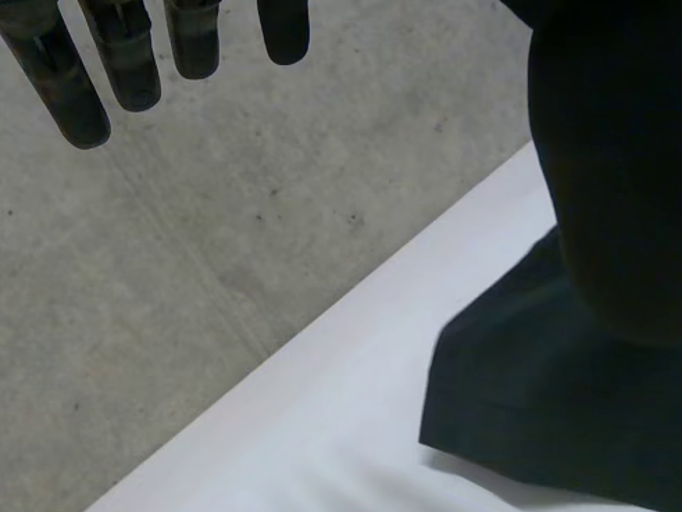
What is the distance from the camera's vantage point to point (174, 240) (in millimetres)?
651

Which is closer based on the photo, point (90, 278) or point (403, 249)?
point (90, 278)

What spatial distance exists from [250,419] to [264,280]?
0.208m

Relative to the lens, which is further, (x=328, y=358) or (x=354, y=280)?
(x=354, y=280)

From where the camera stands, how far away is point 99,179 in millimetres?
617

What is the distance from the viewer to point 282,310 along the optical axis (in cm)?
70.9

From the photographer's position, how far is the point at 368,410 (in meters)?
0.422

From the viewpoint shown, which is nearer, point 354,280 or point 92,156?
point 92,156

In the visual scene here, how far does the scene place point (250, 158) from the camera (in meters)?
0.700

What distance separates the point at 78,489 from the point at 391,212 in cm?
53.0

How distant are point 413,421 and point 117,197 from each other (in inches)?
17.32

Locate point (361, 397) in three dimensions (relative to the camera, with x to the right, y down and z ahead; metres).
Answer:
(0.017, 0.116, 0.446)

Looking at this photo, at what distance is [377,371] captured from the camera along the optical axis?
471 millimetres

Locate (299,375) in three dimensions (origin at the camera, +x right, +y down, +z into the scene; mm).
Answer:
(-44, 127, 573)

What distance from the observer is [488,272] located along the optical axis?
52.2 cm

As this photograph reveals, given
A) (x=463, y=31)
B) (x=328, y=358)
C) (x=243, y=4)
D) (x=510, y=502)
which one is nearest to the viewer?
(x=510, y=502)

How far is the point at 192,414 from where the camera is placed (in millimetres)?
648

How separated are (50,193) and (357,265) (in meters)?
0.396

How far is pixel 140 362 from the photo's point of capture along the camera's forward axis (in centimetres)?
62.7

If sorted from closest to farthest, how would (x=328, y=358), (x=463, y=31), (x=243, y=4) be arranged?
(x=328, y=358)
(x=243, y=4)
(x=463, y=31)

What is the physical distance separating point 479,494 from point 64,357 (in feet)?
1.613

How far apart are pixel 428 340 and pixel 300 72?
43.6 centimetres

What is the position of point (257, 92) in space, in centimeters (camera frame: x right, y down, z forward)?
(-10.9, -21.3, 70.8)
